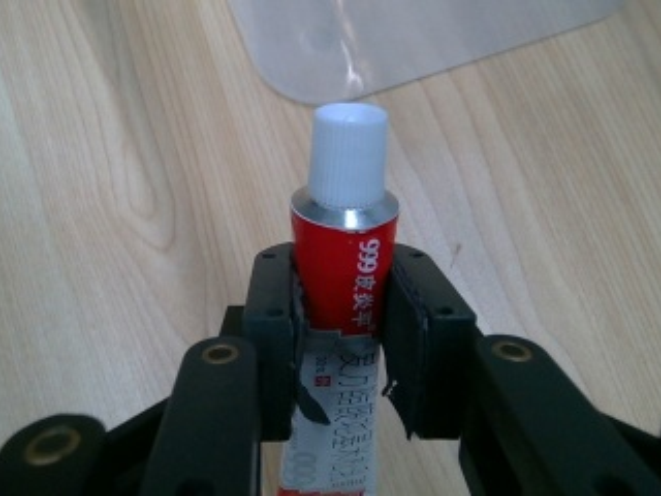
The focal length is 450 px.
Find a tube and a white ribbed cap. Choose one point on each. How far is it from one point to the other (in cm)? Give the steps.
Tube: pixel (345, 207), depth ≈ 8.6 cm
White ribbed cap: pixel (348, 149), depth ≈ 8.2 cm
Gap across the image ≈ 1.0 cm
Depth gap = 8.6 - 8.2 = 0.4 cm
Straight-line distance = sqrt(gap across the image^2 + depth gap^2) = sqrt(1.0^2 + 0.4^2) = 1.1 cm
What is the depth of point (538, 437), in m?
0.053
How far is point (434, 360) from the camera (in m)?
0.075
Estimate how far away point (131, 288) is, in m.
0.159
